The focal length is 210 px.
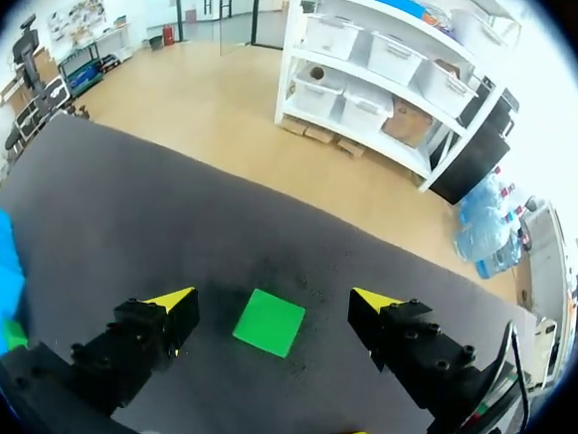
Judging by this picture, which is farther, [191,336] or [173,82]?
[173,82]

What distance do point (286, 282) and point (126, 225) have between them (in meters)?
0.137

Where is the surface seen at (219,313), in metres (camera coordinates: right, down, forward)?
(-0.044, 0.062, 0.119)

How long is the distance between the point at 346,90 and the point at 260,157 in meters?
0.641

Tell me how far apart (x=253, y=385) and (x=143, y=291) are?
98 mm

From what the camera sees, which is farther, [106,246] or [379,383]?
[106,246]

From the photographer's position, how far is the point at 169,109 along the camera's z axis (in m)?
1.315

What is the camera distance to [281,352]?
0.090 m

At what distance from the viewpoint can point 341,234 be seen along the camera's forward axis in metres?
0.158

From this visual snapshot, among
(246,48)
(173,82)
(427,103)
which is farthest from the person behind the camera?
(246,48)

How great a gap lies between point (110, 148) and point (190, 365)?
9.65 inches

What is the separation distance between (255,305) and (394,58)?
1129mm

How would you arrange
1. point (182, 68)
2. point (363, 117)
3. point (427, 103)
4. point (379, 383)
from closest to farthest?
point (379, 383) < point (427, 103) < point (363, 117) < point (182, 68)

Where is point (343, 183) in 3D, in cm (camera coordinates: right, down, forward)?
(30.9, -18.8, 115.1)

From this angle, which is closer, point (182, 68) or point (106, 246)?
point (106, 246)

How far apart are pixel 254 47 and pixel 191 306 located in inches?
125.69

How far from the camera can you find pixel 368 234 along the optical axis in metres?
0.162

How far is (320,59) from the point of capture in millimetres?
840

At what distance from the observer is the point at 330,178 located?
1154mm

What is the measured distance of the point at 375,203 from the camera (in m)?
1.115

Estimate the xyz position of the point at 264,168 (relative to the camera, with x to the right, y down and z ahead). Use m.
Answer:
(-0.136, -0.266, 1.132)

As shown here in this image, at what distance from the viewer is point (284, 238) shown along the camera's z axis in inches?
5.94

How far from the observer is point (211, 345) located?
108 mm
